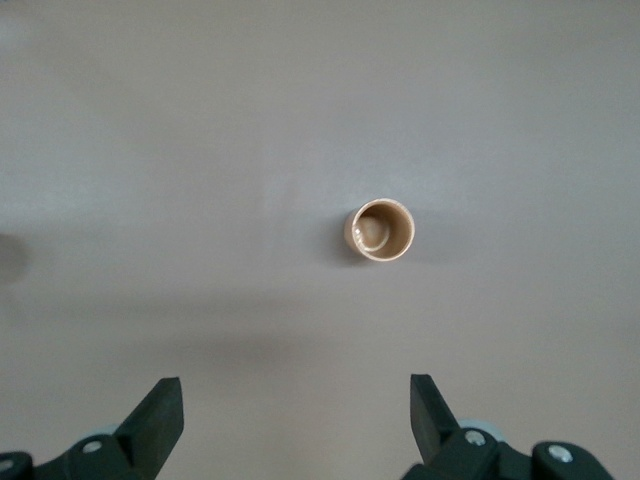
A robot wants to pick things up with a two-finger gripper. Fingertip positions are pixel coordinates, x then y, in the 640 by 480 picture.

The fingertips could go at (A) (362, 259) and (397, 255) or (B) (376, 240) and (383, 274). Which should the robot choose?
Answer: B

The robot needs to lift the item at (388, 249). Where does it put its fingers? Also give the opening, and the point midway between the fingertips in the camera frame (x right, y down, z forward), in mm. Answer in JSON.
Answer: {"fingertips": [[368, 261], [370, 198]], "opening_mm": 90, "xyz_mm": [67, -16, 554]}

